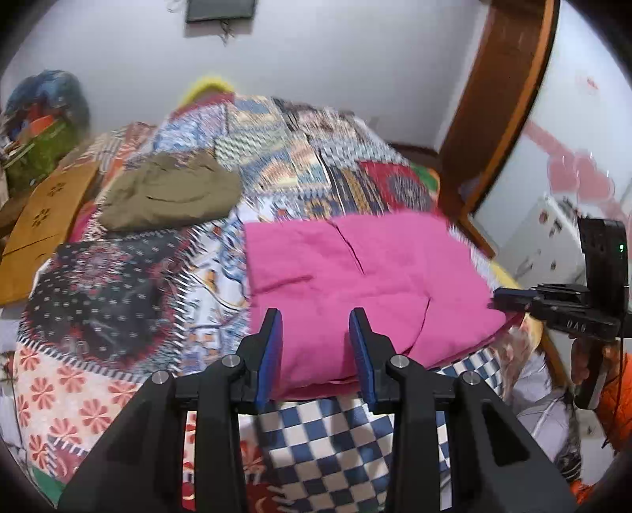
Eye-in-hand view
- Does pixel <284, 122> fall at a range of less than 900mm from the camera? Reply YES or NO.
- YES
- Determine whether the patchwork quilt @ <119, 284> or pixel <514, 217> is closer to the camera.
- The patchwork quilt @ <119, 284> sits closer.
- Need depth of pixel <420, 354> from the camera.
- The depth is 140mm.
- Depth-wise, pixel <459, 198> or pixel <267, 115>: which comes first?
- I'd say pixel <267, 115>.
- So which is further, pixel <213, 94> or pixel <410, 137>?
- Pixel <410, 137> is further.
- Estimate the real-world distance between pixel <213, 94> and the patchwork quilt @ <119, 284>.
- Close to 770mm.
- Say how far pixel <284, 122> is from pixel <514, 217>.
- My estimate is 1288mm.
